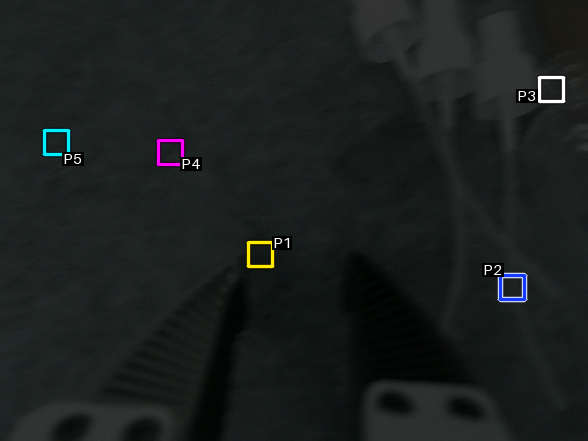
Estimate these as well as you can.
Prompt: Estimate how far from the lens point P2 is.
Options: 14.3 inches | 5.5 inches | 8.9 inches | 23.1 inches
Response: 5.5 inches

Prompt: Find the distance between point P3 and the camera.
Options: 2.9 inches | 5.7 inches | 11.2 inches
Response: 5.7 inches

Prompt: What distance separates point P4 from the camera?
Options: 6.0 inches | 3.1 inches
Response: 6.0 inches

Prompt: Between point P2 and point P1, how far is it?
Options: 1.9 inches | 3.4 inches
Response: 3.4 inches

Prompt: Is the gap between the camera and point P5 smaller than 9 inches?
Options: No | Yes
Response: Yes

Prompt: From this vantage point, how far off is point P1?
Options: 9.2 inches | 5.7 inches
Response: 5.7 inches

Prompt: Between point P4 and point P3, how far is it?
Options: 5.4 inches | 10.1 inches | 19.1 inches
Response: 5.4 inches

